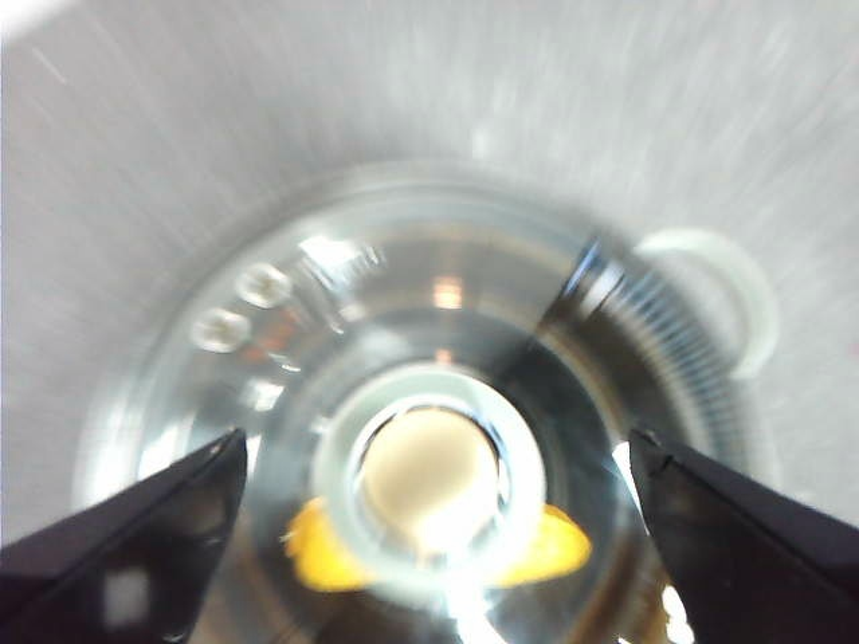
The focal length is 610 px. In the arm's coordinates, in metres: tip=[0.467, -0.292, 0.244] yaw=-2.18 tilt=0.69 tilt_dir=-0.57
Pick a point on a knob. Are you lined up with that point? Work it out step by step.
Knob: at (430, 467)
Going straight down, the gripper lands at: (443, 464)
Error right in the picture ≈ -0.004 m
Error up in the picture ≈ -0.001 m
Picture right, in the arm's axes = (cos(yaw), sin(yaw)) = (cos(-2.18), sin(-2.18)) = (-0.572, -0.820)
Picture up, in the arm's axes = (-sin(yaw), cos(yaw)) = (0.820, -0.572)
Move = error right × picture right + error up × picture up = -0.004 × (-0.572, -0.820) + (-0.001) × (0.820, -0.572) = (0.001, 0.004) m
Target = tip + move = (0.467, -0.292) + (0.001, 0.004) = (0.468, -0.288) m
Distance to move = √(0.001² + 0.004²) = 0.004 m
Lined up (within 0.02 m)? 0.004 < 0.02, so yes
